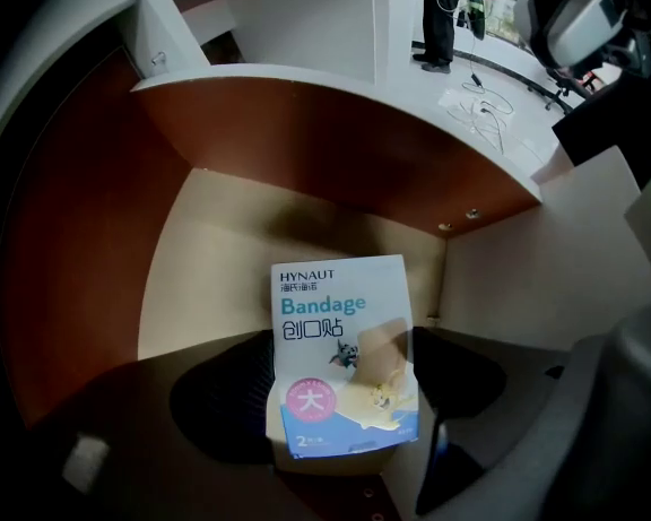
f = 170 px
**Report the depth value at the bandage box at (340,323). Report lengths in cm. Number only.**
8.8

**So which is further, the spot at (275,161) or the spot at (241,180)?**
spot at (241,180)

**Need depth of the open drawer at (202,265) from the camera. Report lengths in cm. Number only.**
12.8

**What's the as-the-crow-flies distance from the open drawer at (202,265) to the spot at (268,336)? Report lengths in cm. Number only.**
9.5

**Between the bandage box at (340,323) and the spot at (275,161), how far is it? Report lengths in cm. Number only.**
12.0

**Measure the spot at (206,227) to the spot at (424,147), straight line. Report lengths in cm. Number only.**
17.1

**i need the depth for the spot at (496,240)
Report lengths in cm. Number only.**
9.8

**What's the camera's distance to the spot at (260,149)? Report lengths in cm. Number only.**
10.4

